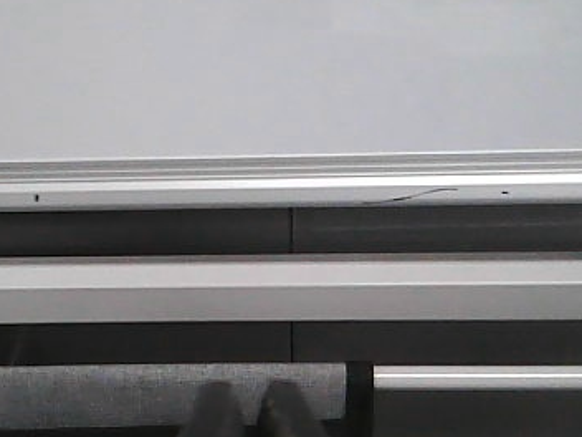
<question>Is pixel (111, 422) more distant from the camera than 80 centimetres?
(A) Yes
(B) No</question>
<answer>B</answer>
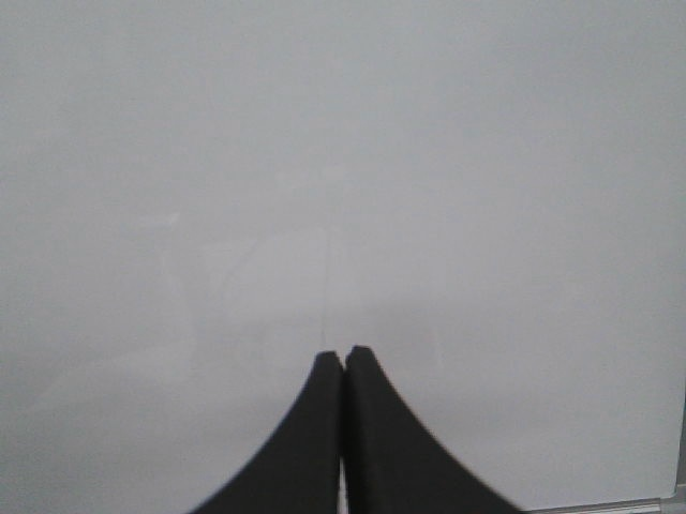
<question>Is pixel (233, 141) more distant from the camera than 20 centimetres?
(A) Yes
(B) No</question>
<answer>A</answer>
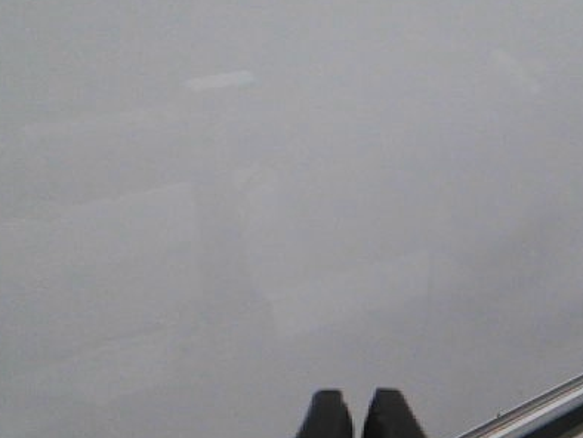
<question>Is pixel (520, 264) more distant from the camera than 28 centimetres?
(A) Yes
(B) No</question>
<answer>A</answer>
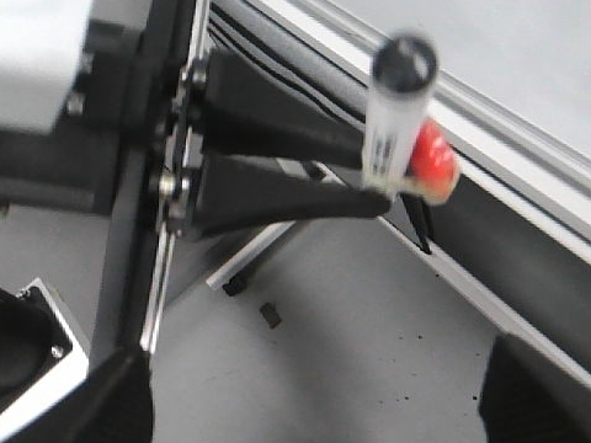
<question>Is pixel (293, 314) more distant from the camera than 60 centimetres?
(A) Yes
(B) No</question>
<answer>A</answer>
